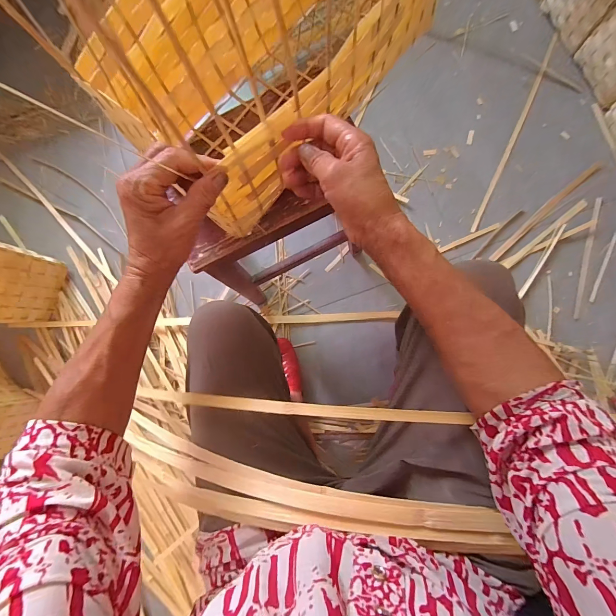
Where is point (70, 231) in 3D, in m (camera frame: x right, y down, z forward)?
(-0.728, -0.234, 0.905)

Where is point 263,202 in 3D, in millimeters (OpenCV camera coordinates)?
(-58, -138, 387)

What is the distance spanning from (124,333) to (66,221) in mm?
917

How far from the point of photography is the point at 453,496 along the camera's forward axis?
0.965ft

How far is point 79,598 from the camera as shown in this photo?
18.6 centimetres

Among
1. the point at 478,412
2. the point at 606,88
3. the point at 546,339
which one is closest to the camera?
the point at 478,412

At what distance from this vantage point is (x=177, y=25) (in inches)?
14.65

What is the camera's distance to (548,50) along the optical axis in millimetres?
858

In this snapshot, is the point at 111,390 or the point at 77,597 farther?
the point at 111,390

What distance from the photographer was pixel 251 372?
383mm

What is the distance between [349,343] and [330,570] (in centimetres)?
55.9

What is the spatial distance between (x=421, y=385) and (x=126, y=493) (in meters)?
0.299

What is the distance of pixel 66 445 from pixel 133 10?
45.2 cm

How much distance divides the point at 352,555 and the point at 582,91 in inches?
48.86

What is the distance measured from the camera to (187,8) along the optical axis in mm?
373

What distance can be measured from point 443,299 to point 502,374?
0.071 m

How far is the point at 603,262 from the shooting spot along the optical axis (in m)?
0.757

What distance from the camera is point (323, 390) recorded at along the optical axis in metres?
0.764

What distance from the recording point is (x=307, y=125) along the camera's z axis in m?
0.288

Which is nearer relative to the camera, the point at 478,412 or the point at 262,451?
the point at 478,412

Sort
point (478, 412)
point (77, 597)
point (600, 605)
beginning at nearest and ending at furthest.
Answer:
point (600, 605)
point (77, 597)
point (478, 412)

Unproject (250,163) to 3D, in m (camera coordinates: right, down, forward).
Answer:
(-0.061, -0.153, 0.312)

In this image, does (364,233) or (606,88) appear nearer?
(364,233)
